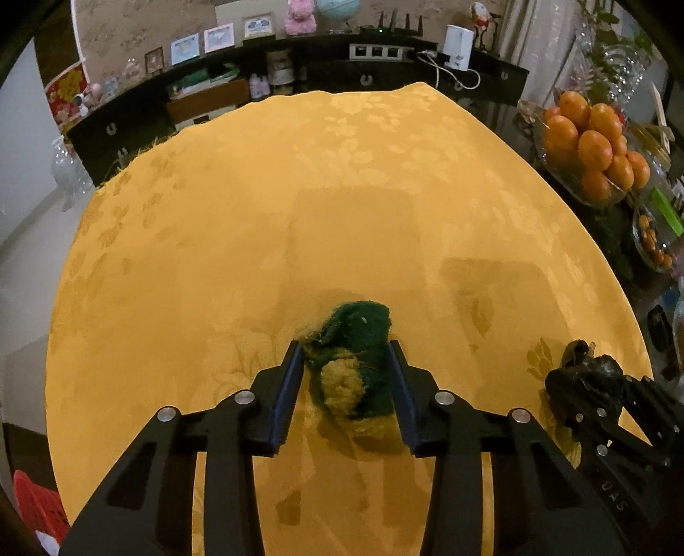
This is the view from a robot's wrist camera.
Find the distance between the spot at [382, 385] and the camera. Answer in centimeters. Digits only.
10.8
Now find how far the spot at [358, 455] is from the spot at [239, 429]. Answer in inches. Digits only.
3.0
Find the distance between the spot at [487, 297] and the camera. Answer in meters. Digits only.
0.157
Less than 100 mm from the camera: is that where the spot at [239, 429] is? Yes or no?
Yes.
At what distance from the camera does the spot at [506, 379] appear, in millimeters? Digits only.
128
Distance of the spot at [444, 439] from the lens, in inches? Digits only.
2.4
